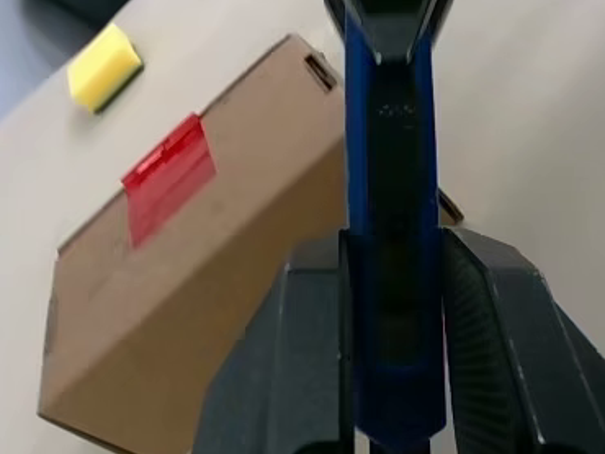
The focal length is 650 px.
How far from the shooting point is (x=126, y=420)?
0.239m

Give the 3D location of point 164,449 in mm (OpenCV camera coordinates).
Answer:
(-52, 85, 250)

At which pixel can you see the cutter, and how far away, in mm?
(391, 242), 93 mm

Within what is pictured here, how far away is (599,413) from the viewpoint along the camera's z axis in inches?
2.38

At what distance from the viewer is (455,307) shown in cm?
8.8

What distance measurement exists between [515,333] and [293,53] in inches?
8.78

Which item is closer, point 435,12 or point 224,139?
point 435,12

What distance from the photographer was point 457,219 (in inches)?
9.09

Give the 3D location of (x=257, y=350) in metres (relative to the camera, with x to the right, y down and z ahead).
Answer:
(-0.005, 0.013, 0.070)

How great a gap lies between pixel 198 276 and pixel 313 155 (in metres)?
0.055

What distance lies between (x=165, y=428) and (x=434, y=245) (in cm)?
18.1

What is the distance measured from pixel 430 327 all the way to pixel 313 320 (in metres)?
0.027

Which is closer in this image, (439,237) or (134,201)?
(439,237)

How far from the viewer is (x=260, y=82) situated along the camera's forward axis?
0.270 m

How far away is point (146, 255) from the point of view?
0.804ft

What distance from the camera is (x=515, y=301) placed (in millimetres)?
72

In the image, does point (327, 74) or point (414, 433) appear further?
point (327, 74)

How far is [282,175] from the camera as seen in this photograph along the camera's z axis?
0.212m
